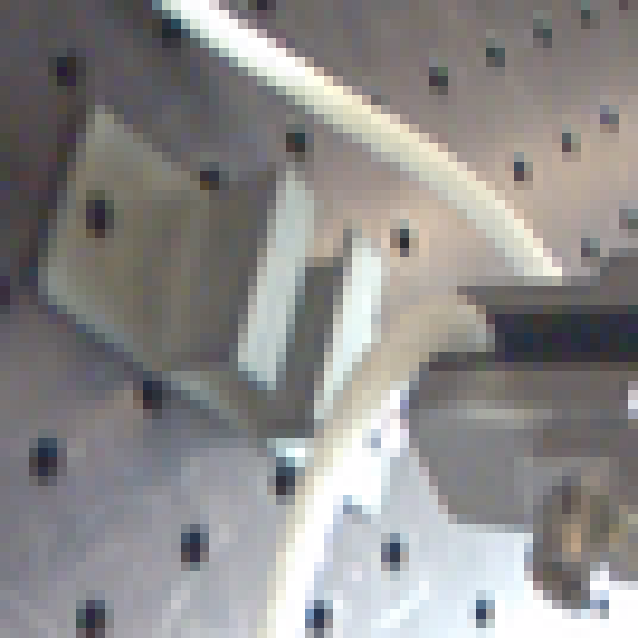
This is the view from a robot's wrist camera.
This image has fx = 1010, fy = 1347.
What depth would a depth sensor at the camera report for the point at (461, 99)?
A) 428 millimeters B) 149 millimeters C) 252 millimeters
C
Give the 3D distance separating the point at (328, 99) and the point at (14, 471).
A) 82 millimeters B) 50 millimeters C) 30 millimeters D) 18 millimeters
A
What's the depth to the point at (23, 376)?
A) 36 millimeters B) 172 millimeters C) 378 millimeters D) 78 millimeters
B
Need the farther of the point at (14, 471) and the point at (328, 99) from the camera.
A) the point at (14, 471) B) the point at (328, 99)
B
